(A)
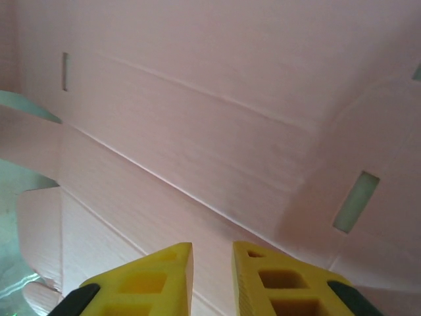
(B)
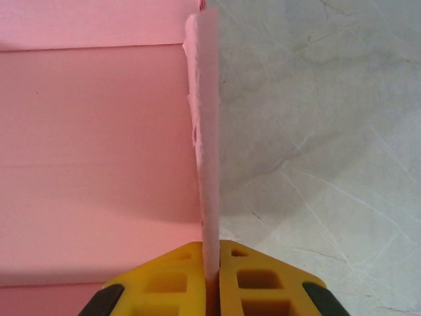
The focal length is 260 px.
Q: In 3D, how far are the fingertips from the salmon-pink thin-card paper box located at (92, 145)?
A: Around 6.1cm.
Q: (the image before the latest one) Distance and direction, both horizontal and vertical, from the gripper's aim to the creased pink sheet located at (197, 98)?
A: 0.5cm to the left / 5.0cm up.
